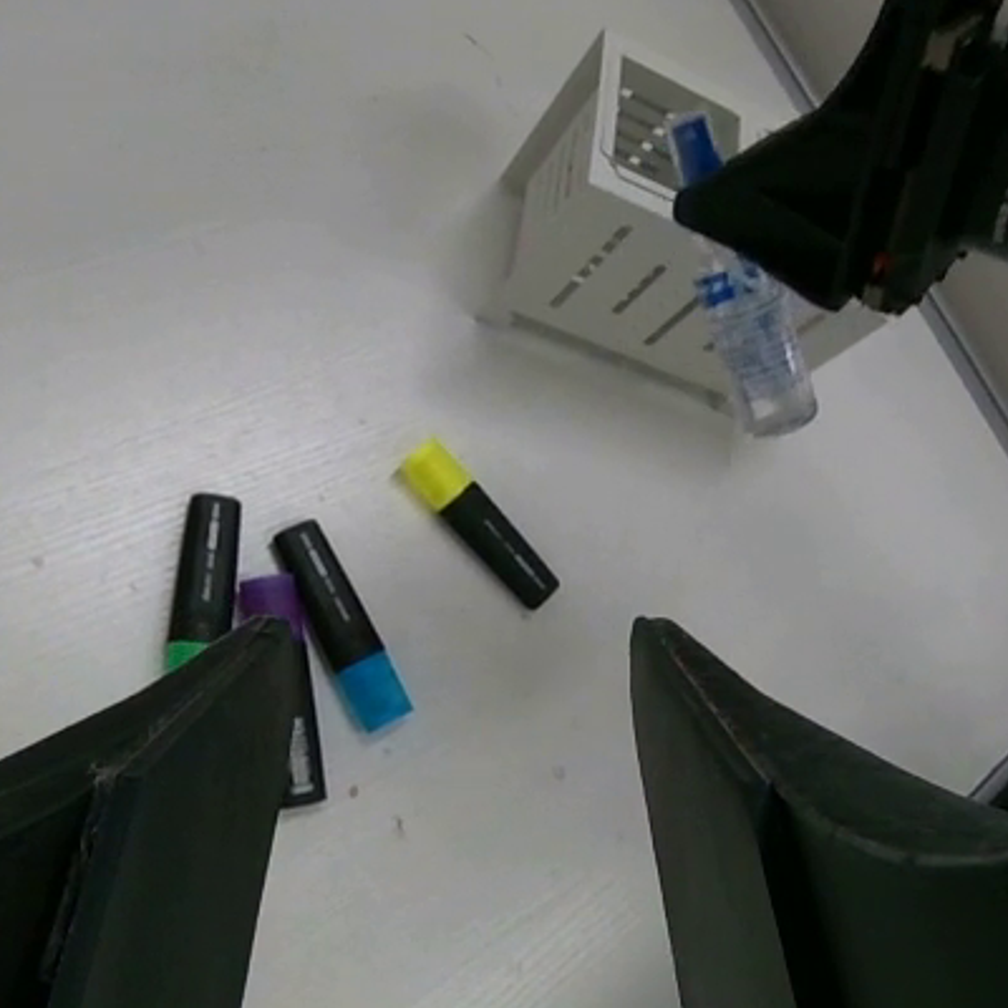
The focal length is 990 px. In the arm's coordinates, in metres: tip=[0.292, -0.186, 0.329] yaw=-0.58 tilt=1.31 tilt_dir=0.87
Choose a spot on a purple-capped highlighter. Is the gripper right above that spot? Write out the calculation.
Purple-capped highlighter: at (270, 595)
Where the gripper would land: (175, 828)
Gap right in the picture: about 0.027 m
Gap up in the picture: about 0.100 m
Picture right, in the arm's axes = (cos(yaw), sin(yaw)) = (cos(-0.58), sin(-0.58)) = (0.836, -0.548)
Picture up, in the arm's axes = (-sin(yaw), cos(yaw)) = (0.548, 0.836)
Move = gap right * picture right + gap up * picture up = 0.027 * (0.836, -0.548) + 0.100 * (0.548, 0.836) = (0.077, 0.069) m
Goal = tip + move = (0.292, -0.186) + (0.077, 0.069) = (0.369, -0.117) m
Distance to move = sqrt(0.077^2 + 0.069^2) = 0.103 m
Lined up (within 0.02 m)? 0.103 >= 0.02, so no
